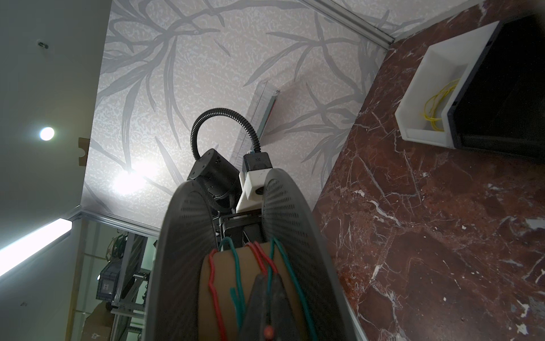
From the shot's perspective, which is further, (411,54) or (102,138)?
(102,138)

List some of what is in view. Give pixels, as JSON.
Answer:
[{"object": "yellow cable", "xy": [439, 106]}, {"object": "green cable", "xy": [236, 266]}]

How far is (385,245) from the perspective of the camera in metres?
0.45

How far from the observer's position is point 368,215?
52.5 cm

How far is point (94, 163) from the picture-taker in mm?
775

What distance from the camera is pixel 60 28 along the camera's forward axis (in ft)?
4.50

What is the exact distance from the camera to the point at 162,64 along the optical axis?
699mm

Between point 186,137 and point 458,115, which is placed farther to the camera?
point 186,137

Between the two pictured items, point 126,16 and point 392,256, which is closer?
point 392,256

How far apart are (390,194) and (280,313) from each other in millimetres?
516

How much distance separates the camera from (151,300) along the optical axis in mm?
65

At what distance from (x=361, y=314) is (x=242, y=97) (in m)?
0.73

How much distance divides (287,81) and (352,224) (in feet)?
1.77

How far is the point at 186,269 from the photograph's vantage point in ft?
0.29

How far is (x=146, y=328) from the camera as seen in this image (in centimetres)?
6.0

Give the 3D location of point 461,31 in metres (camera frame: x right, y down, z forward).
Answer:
(0.451, -0.303, 0.442)

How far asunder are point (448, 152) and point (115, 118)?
3.330 feet

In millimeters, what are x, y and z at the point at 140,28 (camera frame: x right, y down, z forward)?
(-434, -465, 664)
